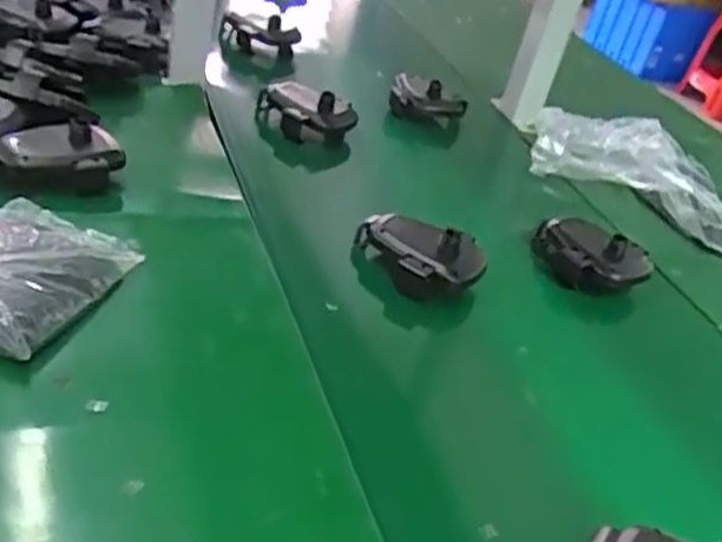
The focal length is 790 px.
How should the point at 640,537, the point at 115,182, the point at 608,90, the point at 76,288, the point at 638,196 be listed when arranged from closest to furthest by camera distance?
the point at 640,537
the point at 76,288
the point at 115,182
the point at 638,196
the point at 608,90

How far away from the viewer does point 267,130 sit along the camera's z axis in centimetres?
93.1

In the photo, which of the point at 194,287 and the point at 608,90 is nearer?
the point at 194,287

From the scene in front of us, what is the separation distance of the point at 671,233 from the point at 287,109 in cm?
46.6

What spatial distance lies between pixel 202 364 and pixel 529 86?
0.697 metres

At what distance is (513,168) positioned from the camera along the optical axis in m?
1.137

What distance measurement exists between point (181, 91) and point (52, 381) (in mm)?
513

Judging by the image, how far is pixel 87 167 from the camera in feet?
2.169

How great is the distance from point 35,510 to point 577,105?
3.892ft

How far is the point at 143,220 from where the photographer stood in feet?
2.158

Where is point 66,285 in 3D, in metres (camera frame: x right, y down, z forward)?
(-0.197, 0.010, 0.528)

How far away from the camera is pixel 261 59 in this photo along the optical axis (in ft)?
3.806

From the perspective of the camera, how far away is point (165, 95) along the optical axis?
916 millimetres

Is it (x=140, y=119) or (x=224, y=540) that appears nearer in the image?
(x=224, y=540)

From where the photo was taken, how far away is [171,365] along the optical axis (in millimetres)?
546

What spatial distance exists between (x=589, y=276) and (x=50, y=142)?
494mm

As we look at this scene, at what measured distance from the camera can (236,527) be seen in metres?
0.428

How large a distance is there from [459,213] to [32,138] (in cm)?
62.9

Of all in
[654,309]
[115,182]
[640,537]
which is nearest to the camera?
[640,537]

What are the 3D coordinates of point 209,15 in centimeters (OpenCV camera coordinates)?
(-19.3, -32.5, 101.4)

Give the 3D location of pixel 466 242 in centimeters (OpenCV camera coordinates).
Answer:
(9.5, -2.5, 70.9)

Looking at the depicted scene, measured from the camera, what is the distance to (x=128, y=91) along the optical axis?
0.869 metres

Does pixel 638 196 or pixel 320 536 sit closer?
pixel 320 536
